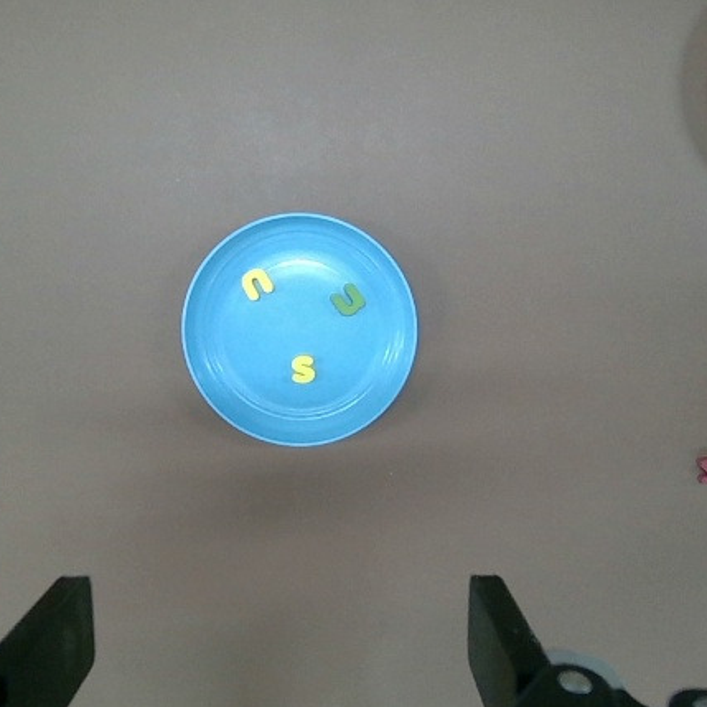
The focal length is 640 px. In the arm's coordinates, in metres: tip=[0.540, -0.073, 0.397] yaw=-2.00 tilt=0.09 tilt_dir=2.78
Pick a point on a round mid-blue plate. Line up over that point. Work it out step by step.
Round mid-blue plate: pixel (297, 312)
Spot straight below the gripper: (308, 338)
Offset right in the image ≈ -0.008 m
Offset up in the image ≈ 0.023 m
Image right, in the arm's axes = (cos(yaw), sin(yaw)) = (cos(-2.00), sin(-2.00)) = (-0.416, -0.909)
Image up, in the arm's axes = (-sin(yaw), cos(yaw)) = (0.909, -0.416)
Move = offset right × image right + offset up × image up = -0.008 × (-0.416, -0.909) + 0.023 × (0.909, -0.416) = (0.024, -0.002) m
New position = tip + move = (0.540, -0.073) + (0.024, -0.002) = (0.564, -0.075) m
Length of the move = √(0.024² + (-0.002)²) = 0.024 m
Lined up before moving (within 0.02 m)? 0.024 ≥ 0.02, so no
